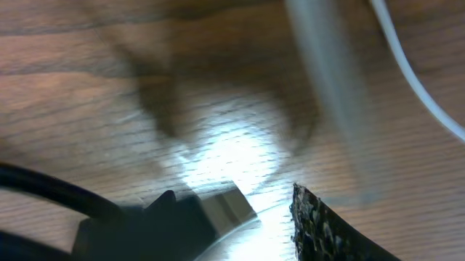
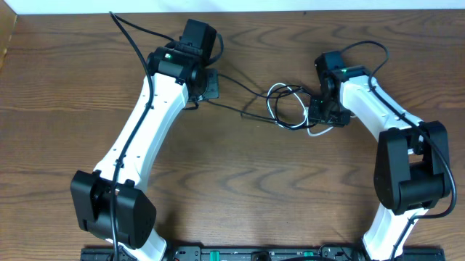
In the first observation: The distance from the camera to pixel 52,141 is 11.3 cm.
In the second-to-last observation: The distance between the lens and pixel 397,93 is 10.3 cm.
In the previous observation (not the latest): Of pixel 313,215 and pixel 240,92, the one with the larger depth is pixel 240,92.
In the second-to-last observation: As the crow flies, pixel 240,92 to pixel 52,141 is 9.3 cm.
